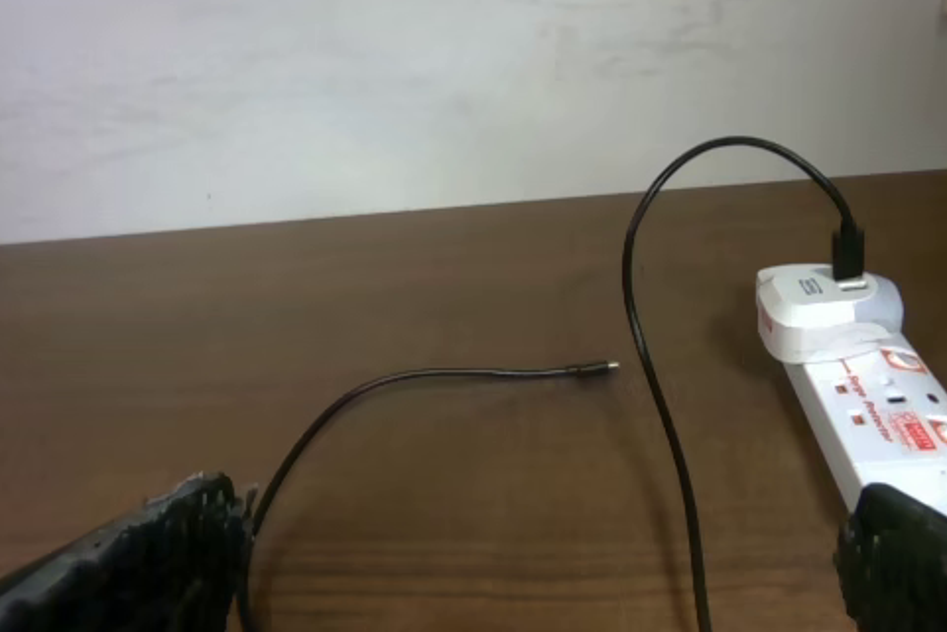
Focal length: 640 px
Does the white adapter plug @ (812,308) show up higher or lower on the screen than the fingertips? higher
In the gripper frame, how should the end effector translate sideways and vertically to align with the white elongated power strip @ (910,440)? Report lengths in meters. 0.160 metres to the right, 0.113 metres down
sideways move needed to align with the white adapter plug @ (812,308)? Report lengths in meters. 0.132 metres to the right
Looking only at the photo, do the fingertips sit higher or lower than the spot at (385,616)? higher
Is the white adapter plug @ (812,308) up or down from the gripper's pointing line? down
